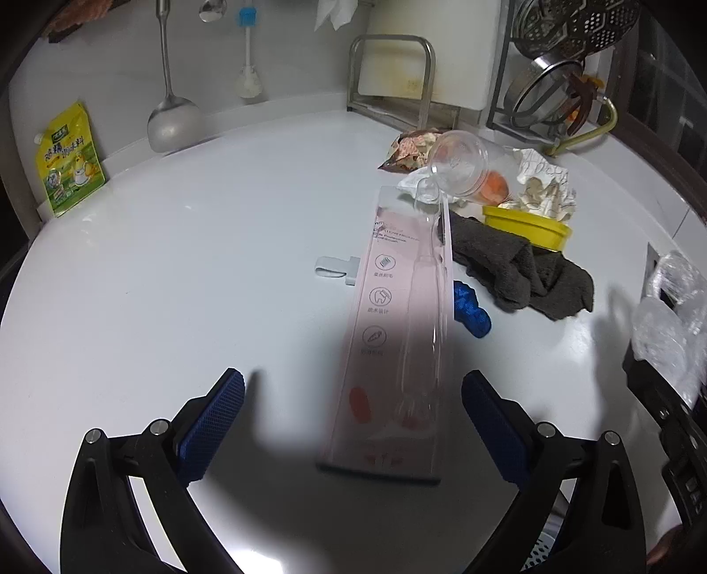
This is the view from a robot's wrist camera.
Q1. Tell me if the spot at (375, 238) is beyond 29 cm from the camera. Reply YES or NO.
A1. NO.

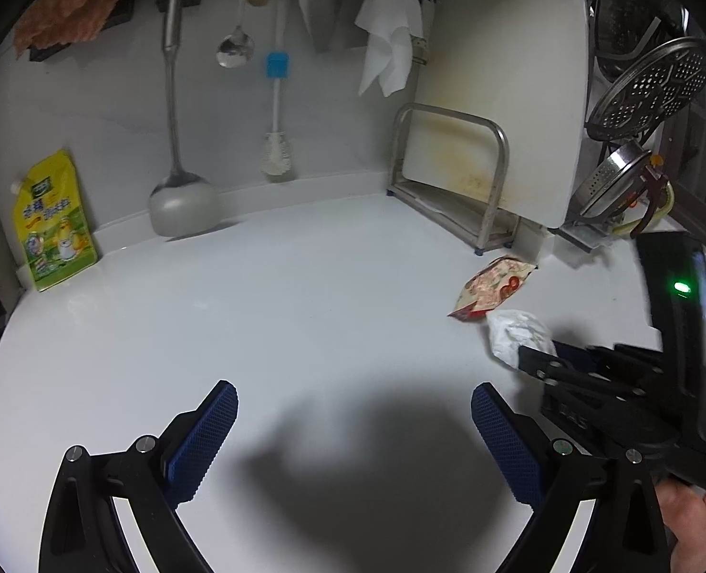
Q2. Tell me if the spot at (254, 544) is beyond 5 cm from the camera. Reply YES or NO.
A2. YES.

